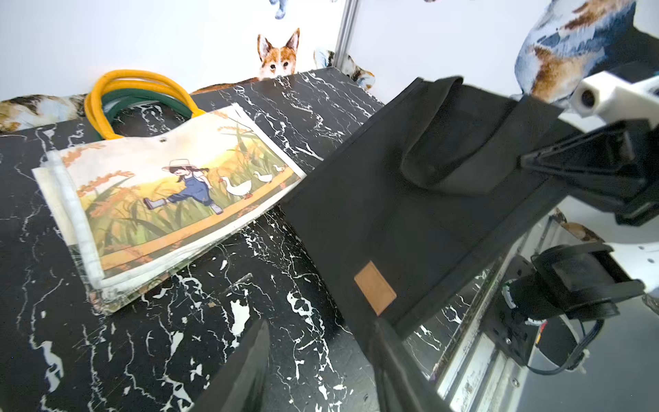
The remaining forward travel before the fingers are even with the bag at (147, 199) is 0.25 m.
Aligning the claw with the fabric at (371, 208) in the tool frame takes 0.06 m right and 0.06 m down.
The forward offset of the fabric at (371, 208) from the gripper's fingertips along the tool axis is 0.20 m.
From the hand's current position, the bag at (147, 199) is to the left.
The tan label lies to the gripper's right.
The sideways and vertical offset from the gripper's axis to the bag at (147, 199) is 0.27 m left and 0.07 m down.
